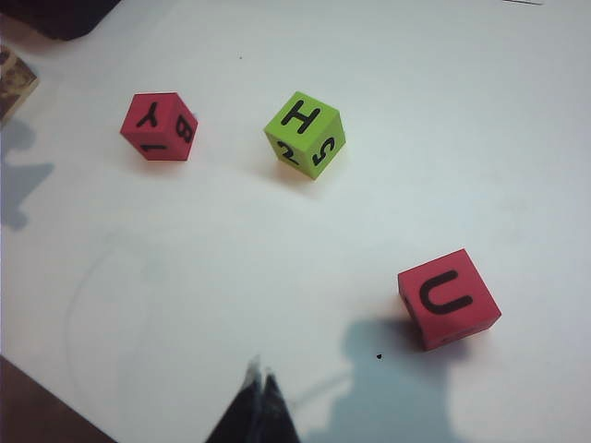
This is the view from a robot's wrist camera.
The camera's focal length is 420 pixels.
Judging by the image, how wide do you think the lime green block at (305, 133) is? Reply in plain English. Just about 6.6 centimetres.
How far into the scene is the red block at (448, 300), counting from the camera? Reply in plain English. Approximately 28.3 centimetres.
